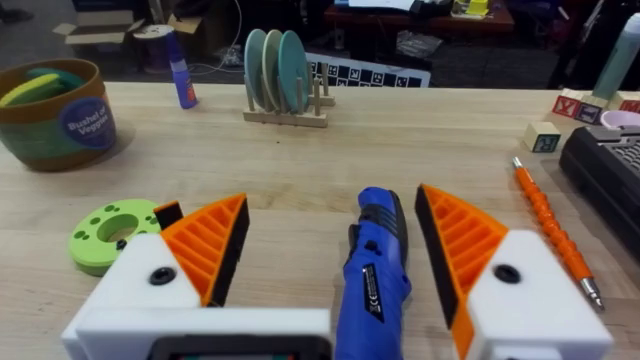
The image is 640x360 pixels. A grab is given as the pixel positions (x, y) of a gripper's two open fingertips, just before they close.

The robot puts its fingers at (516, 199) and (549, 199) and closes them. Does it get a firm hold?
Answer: Yes

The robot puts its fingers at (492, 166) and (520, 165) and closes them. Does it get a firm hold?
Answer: No

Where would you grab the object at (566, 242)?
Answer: [[525, 217], [558, 218]]

